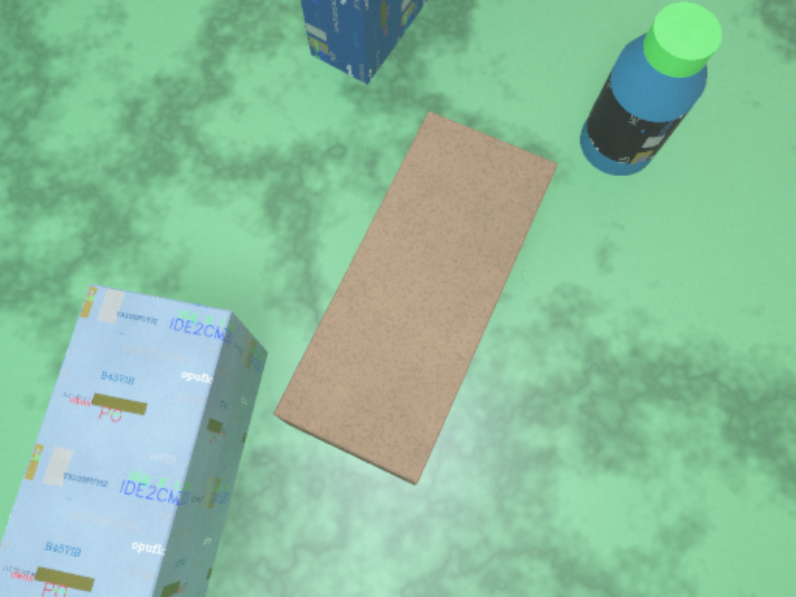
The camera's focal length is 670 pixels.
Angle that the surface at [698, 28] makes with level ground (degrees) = 0
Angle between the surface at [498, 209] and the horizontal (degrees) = 0
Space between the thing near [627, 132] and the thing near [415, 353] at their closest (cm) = 4.1
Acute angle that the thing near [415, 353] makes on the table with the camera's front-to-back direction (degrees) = 24
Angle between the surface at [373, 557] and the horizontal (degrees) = 0
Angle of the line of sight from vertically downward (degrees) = 16
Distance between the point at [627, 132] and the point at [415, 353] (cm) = 16.0
